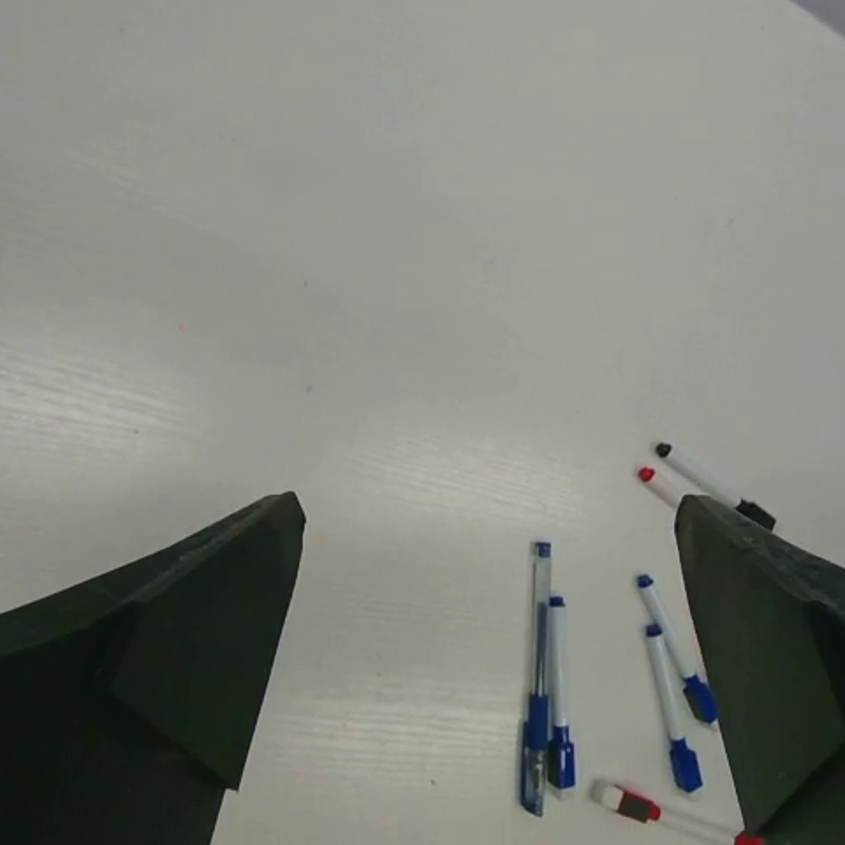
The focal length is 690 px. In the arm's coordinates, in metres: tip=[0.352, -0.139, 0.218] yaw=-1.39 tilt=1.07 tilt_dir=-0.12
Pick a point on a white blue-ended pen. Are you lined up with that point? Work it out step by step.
White blue-ended pen: pixel (564, 761)
Spot straight below the gripper: (302, 508)
Offset right in the picture ≈ 0.143 m
Offset up in the picture ≈ -0.141 m
Picture right, in the arm's axes = (cos(yaw), sin(yaw)) = (cos(-1.39), sin(-1.39)) = (0.180, -0.984)
Picture up, in the arm's axes = (-sin(yaw), cos(yaw)) = (0.984, 0.180)
Move = offset right × picture right + offset up × picture up = 0.143 × (0.180, -0.984) + (-0.141) × (0.984, 0.180) = (-0.113, -0.166) m
Target = tip + move = (0.352, -0.139) + (-0.113, -0.166) = (0.239, -0.305) m
Distance to move = √((-0.113)² + (-0.166)²) = 0.201 m
Lined up (within 0.02 m)? 0.201 ≥ 0.02, so no
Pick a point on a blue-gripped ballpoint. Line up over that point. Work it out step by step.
Blue-gripped ballpoint: pixel (536, 729)
Spot straight below the gripper: (302, 508)
Offset right in the picture ≈ 0.126 m
Offset up in the picture ≈ -0.122 m
Picture right, in the arm's axes = (cos(yaw), sin(yaw)) = (cos(-1.39), sin(-1.39)) = (0.180, -0.984)
Picture up, in the arm's axes = (-sin(yaw), cos(yaw)) = (0.984, 0.180)
Move = offset right × picture right + offset up × picture up = 0.126 × (0.180, -0.984) + (-0.122) × (0.984, 0.180) = (-0.097, -0.146) m
Target = tip + move = (0.352, -0.139) + (-0.097, -0.146) = (0.255, -0.285) m
Distance to move = √((-0.097)² + (-0.146)²) = 0.175 m
Lined up to begin with (within 0.02 m)? 0.175 ≥ 0.02, so no
